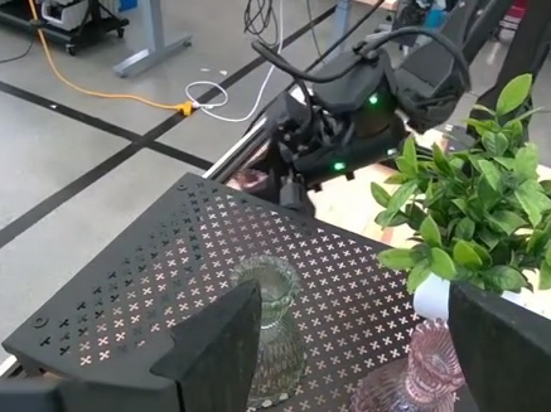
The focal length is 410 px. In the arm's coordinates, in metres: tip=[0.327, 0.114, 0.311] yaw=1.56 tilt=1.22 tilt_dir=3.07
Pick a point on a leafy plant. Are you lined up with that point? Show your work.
Leafy plant: at (483, 227)
Where the gripper would land, going straight down: below the picture
Offset right in the picture ≈ 0.096 m
Offset up in the picture ≈ 0.115 m
Picture right, in the arm's axes = (cos(yaw), sin(yaw)) = (cos(1.56), sin(1.56)) = (0.011, 1.000)
Picture up, in the arm's axes = (-sin(yaw), cos(yaw)) = (-1.000, 0.011)
Move = offset right · picture right + offset up · picture up = 0.096 · (0.011, 1.000) + 0.115 · (-1.000, 0.011) = (-0.114, 0.097) m
Goal = tip + move = (0.327, 0.114) + (-0.114, 0.097) = (0.213, 0.211) m
Length of the move = √((-0.114)² + 0.097²) = 0.150 m
Lined up (within 0.02 m)? 0.150 ≥ 0.02, so no
